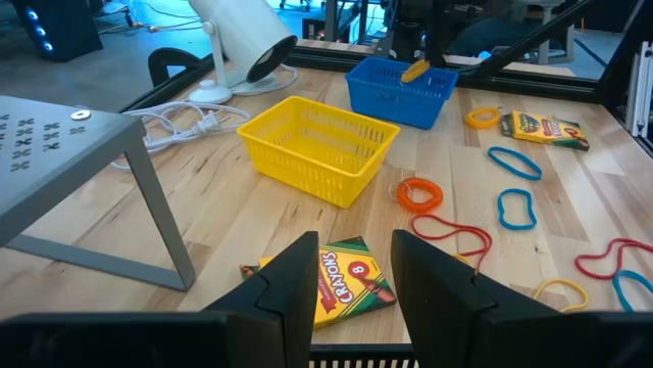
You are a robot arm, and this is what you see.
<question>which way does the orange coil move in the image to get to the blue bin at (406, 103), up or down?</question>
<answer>Up</answer>
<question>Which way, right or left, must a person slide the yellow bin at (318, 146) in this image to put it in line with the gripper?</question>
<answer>Right</answer>
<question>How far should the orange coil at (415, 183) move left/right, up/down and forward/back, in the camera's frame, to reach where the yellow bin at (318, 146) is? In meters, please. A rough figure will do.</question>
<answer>Left by 0.11 m; up by 0.05 m; forward by 0.05 m</answer>
